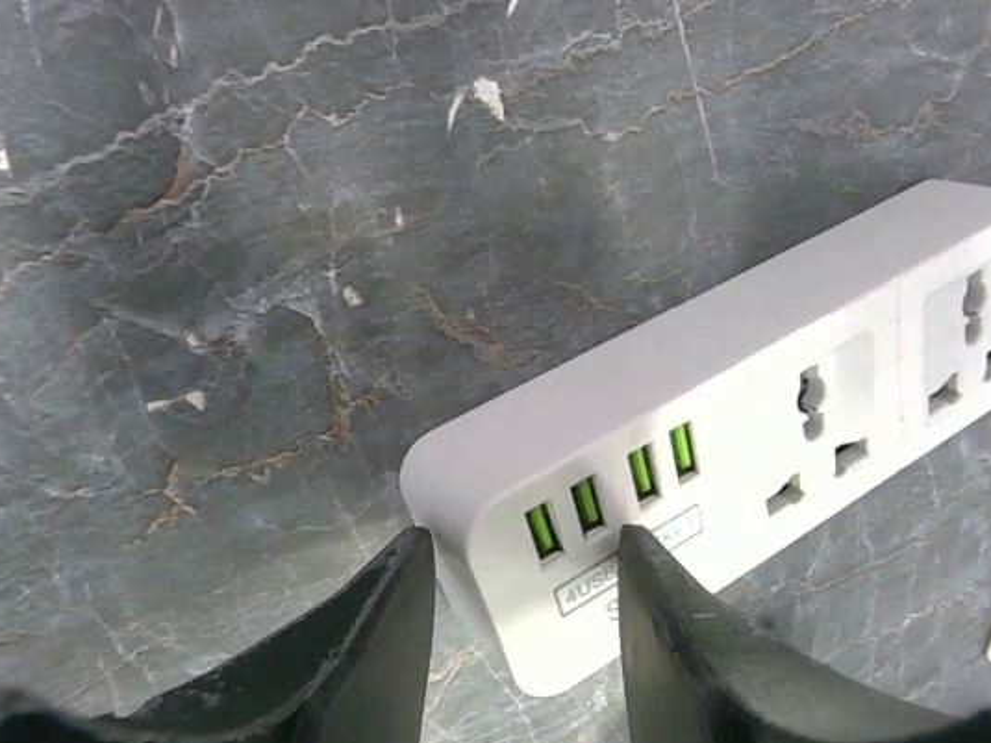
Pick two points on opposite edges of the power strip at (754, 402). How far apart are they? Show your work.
True size ≈ 5.6 cm
Edges: (699, 297), (818, 524)
Size in the image = √((818 - 699)² + (524 - 297)²) = 256 px
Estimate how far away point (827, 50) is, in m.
0.171
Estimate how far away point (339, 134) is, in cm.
13.0
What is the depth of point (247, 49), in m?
0.119
